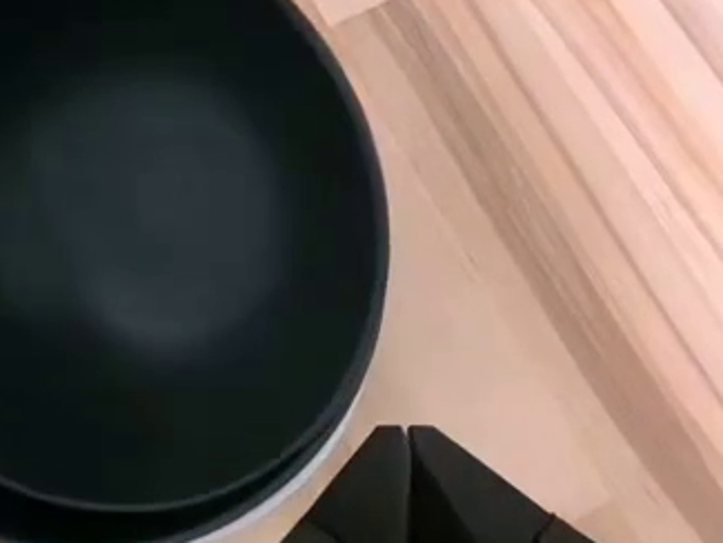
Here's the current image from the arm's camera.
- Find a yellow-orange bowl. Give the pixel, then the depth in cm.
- I can't see the yellow-orange bowl here.
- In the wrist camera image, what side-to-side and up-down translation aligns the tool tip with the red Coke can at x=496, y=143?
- I can't spot any red Coke can.
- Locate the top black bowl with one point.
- x=87, y=216
